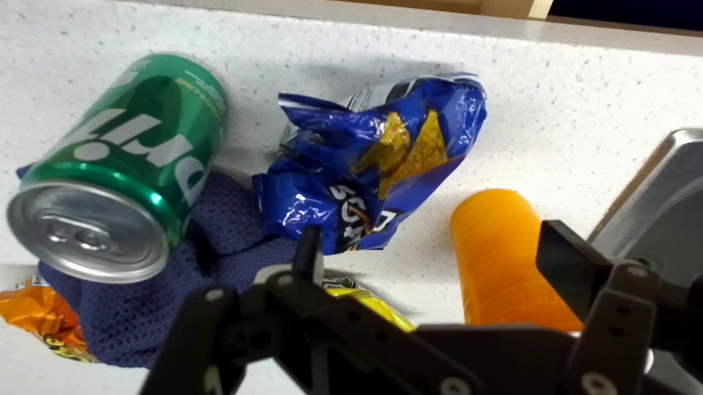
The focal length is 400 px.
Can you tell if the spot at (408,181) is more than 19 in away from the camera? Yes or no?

no

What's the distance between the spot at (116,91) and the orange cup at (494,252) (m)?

0.217 m

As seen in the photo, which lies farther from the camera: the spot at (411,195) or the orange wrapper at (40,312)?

the orange wrapper at (40,312)

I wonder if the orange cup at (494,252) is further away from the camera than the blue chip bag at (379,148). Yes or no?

yes

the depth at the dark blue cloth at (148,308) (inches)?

9.3 in

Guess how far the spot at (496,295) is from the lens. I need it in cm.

22.5 cm

